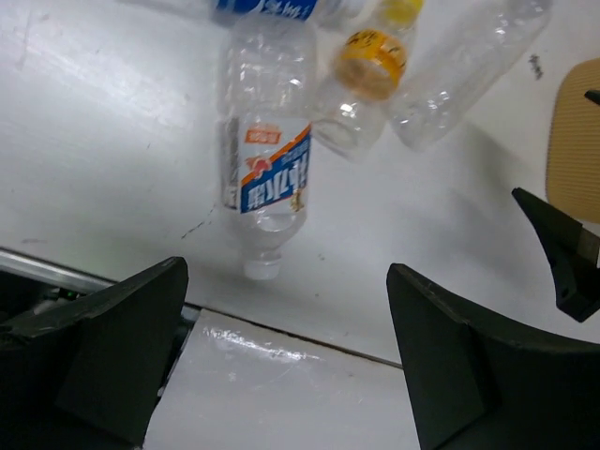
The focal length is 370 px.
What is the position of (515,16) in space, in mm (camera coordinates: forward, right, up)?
(397, 234, 231)

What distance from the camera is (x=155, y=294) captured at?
12.0cm

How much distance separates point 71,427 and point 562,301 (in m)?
0.291

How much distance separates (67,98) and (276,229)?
17.9 centimetres

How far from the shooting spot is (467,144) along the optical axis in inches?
16.10

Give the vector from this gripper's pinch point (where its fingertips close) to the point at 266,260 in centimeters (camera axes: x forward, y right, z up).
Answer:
(14.8, -2.1, -0.9)

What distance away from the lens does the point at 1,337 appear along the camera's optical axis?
0.069 meters

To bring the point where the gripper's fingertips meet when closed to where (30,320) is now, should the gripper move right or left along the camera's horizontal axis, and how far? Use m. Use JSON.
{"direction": "left", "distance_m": 0.057}

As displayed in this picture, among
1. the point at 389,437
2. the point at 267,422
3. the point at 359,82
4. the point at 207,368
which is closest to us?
the point at 359,82

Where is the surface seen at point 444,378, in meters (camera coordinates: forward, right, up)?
(0.091, 0.036, -0.037)

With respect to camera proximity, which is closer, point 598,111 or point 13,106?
point 13,106

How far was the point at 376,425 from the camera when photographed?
17.40 inches

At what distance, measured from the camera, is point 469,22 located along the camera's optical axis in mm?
377

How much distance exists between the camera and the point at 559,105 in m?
0.441

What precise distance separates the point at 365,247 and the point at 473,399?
0.313 meters

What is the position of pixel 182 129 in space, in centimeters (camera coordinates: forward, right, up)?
(29.8, -9.5, 8.0)

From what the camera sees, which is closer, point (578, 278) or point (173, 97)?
point (578, 278)

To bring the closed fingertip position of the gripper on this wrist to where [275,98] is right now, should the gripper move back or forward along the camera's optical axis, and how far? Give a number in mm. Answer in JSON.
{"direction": "forward", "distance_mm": 118}

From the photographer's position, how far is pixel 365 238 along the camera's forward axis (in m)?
0.384

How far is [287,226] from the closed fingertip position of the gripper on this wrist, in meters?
0.132

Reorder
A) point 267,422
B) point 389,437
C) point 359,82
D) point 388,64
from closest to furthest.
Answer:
1. point 388,64
2. point 359,82
3. point 267,422
4. point 389,437

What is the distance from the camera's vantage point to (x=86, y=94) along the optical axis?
0.269 metres

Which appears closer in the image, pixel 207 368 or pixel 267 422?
pixel 207 368

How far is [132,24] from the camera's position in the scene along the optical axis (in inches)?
10.64

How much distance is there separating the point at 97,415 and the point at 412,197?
0.361 metres

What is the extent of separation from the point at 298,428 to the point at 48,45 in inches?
16.36

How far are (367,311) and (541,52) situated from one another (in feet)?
1.178
